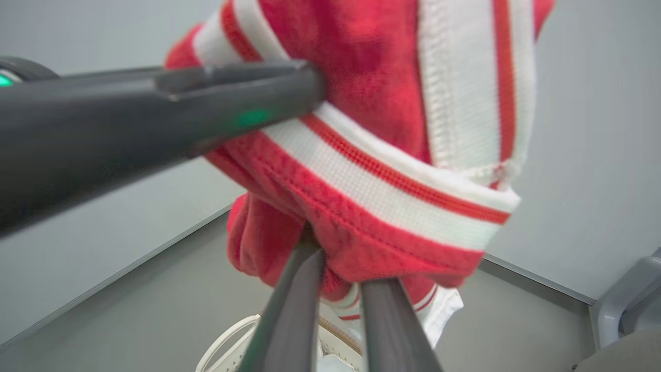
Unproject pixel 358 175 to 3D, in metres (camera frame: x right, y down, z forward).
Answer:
(0.007, -0.002, 0.067)

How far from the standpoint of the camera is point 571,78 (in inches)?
15.98

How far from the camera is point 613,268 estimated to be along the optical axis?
486 millimetres

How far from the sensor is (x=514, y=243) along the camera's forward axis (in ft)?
1.903

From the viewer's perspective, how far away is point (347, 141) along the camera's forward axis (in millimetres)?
65

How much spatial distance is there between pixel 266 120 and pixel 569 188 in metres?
0.633

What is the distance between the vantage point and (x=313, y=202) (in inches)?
2.76

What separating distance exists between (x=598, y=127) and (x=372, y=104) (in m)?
0.575

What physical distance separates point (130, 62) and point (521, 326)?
3.123 feet

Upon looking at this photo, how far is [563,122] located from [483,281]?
0.424 meters

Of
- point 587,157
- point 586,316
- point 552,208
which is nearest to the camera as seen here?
point 587,157

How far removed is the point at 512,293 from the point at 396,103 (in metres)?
0.777

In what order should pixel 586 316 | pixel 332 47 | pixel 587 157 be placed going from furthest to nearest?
pixel 586 316, pixel 587 157, pixel 332 47

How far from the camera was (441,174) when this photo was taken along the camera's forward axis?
0.063 m

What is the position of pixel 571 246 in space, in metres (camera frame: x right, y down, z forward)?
(0.507, 0.130, 0.515)

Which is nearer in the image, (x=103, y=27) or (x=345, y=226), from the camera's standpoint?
(x=345, y=226)

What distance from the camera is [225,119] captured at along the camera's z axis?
5.3 cm

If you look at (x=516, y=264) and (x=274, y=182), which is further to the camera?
(x=516, y=264)

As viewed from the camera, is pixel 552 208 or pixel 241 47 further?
pixel 552 208

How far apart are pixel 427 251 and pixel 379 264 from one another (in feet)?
0.044

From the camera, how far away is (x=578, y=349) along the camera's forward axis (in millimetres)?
514

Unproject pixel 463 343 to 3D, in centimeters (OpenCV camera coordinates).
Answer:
(28.1, 33.6, 52.4)

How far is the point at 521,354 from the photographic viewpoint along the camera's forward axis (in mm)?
508
